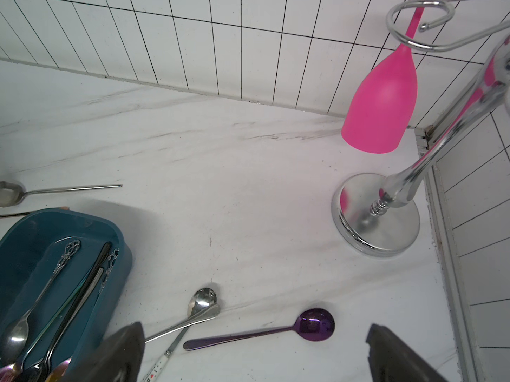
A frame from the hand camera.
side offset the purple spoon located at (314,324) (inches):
right 3.2
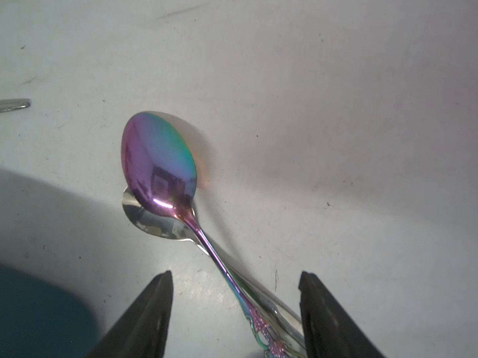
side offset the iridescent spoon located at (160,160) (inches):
left 1.8
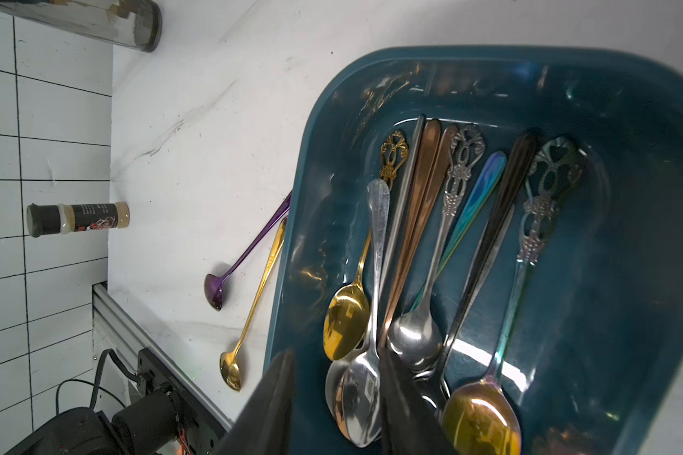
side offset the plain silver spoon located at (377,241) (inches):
right 1.2
